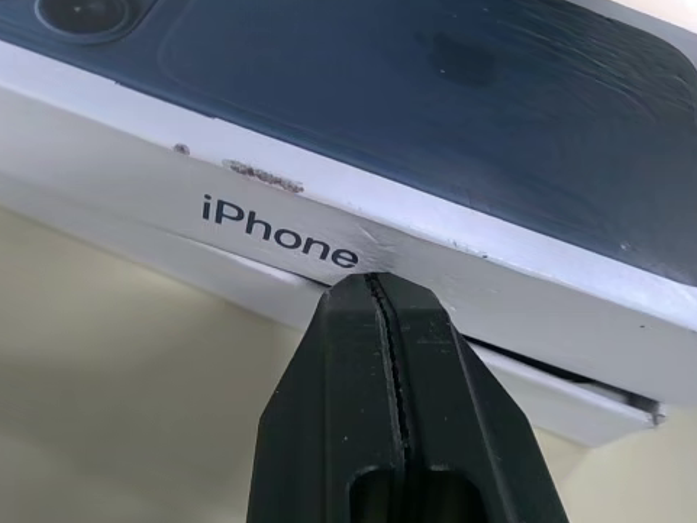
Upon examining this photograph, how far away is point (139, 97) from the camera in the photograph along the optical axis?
8.4cm

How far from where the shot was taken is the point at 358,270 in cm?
9.7

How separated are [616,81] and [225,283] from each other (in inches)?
3.65

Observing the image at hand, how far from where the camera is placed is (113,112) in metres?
0.08

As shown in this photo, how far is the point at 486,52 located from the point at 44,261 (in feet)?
0.33

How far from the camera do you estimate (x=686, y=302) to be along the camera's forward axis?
0.298 ft

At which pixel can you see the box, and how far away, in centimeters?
[547, 388], 11.1 centimeters

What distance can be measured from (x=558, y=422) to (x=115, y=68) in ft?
0.36

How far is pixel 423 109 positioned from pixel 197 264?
52 millimetres

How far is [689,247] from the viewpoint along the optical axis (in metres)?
0.10

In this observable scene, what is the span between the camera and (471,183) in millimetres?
92

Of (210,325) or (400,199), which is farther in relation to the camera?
(210,325)

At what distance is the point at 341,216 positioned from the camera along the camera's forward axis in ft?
0.28

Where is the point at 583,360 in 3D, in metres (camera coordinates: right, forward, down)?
(0.041, 0.103, 0.017)

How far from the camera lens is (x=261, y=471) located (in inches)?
2.41

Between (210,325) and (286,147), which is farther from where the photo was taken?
(210,325)

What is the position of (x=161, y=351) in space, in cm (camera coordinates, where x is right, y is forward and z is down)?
(-3.9, 11.6, 1.9)
